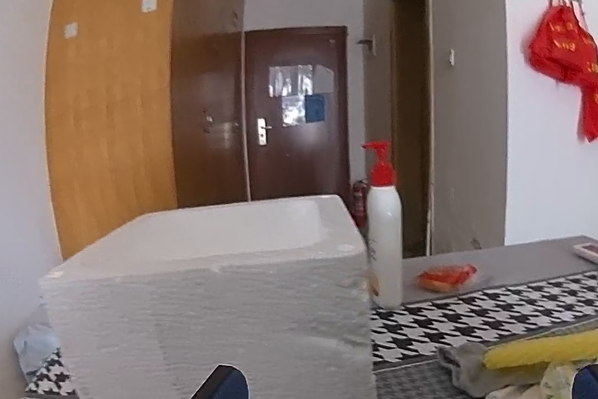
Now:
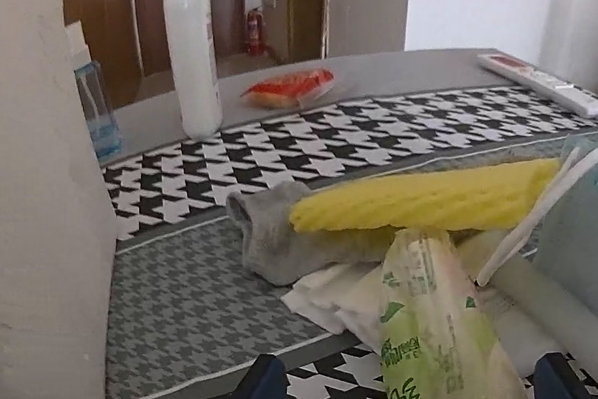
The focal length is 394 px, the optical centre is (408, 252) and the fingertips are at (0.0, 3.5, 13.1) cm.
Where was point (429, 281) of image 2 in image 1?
[566, 383]
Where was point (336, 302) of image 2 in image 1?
out of view
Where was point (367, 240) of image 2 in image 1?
[527, 372]
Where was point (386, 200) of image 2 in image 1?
[534, 351]
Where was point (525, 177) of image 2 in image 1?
out of view
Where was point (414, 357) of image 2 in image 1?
out of view
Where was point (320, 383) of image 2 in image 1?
out of view
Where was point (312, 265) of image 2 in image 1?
[495, 386]
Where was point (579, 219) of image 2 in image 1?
out of view
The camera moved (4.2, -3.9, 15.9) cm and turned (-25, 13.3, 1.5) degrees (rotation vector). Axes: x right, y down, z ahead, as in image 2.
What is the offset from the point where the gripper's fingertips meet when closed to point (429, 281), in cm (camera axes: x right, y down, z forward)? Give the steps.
In image 1: (566, 383)
Lens distortion: too large to triangulate
Estimated depth ≈ 13.0 cm
Right of the camera = (x − centre x) × depth ÷ focal length = (429 − 408) × 13.0 ÷ 394 = 0.7 cm
Down from the camera = (y − centre y) × depth ÷ focal length = (281 − 252) × 13.0 ÷ 394 = 1.0 cm
Offset = (right, down, depth) − fingertips = (0.7, 1.0, 13.0) − (0.0, 3.5, 13.1) = (0.7, -2.5, -0.1) cm
Would the fingertips close on that exact spot? no
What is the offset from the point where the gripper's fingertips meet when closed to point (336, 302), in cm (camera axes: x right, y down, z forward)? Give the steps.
In image 1: out of view, so can't triangulate
Estimated depth ≈ 16.7 cm
Right of the camera = (x − centre x) × depth ÷ focal length = (336 − 408) × 16.7 ÷ 394 = -3.1 cm
Down from the camera = (y − centre y) × depth ÷ focal length = (302 − 252) × 16.7 ÷ 394 = 2.1 cm
Offset = (right, down, depth) − fingertips = (-3.1, 2.1, 16.7) − (0.0, 3.5, 13.1) = (-3.1, -1.4, 3.6) cm
Would the fingertips close on that exact spot? no
